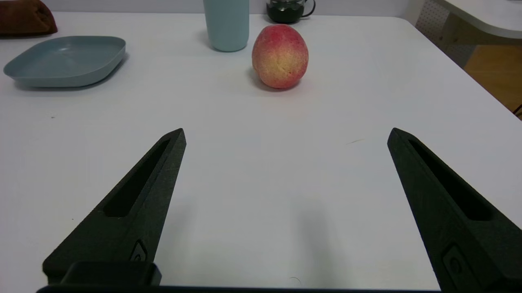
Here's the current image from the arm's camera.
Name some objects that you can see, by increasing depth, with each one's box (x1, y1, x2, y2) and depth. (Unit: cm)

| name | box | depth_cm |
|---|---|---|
| red and yellow peach | [252, 24, 308, 89] | 30.5 |
| light blue cup | [203, 0, 249, 52] | 39.3 |
| blue-gray plate | [3, 36, 126, 87] | 39.8 |

